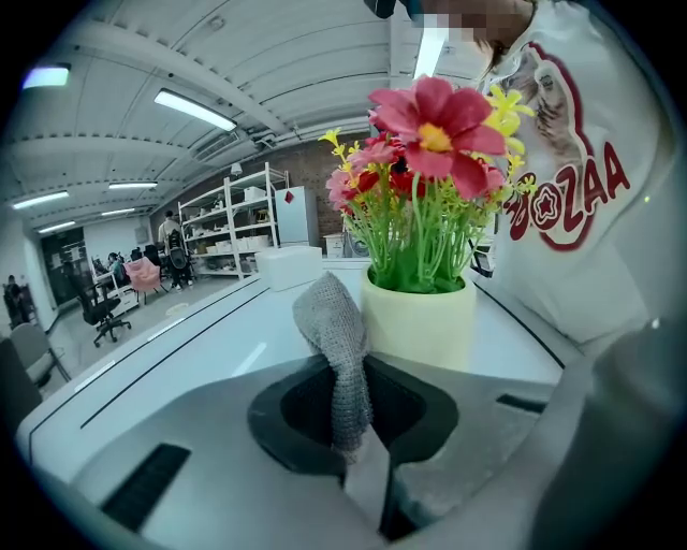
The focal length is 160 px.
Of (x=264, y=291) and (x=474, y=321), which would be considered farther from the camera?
(x=264, y=291)

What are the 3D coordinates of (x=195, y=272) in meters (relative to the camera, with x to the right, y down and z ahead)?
(-3.862, -0.023, 3.327)

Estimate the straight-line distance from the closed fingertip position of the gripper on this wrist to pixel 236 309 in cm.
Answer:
25.9

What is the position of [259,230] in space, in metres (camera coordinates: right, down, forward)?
(-1.841, -0.915, 3.176)

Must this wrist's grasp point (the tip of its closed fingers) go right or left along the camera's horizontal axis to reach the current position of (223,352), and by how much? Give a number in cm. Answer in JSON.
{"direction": "left", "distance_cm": 15.4}

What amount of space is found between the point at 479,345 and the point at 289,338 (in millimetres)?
228

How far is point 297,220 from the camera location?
246.8cm

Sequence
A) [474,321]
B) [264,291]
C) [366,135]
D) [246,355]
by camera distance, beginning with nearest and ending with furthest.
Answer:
1. [246,355]
2. [474,321]
3. [264,291]
4. [366,135]

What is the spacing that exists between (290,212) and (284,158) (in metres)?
1.377

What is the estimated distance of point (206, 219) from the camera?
3085 millimetres

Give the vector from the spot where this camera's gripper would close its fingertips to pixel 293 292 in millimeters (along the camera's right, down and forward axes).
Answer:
(-118, -12, 223)

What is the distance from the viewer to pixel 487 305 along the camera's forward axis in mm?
220

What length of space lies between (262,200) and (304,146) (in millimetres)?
1340

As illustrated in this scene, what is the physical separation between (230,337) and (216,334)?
0.029 metres

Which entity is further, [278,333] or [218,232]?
[218,232]

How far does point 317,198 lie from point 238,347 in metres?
3.138

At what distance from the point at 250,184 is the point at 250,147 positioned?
0.825 meters

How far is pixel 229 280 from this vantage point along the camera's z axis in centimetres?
320.6

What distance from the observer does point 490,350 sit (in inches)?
5.35

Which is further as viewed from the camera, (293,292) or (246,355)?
(293,292)

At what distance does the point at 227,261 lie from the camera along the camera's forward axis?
335.2 centimetres

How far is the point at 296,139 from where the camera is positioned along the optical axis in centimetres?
237.4

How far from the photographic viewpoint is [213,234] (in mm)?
2871

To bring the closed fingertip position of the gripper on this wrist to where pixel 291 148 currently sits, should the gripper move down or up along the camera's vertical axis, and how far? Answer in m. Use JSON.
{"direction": "up", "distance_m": 2.501}

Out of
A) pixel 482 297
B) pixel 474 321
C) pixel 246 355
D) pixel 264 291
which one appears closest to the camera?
pixel 246 355

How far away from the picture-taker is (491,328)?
169mm

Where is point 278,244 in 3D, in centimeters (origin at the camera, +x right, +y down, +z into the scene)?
(-119.4, -51.5, 275.6)
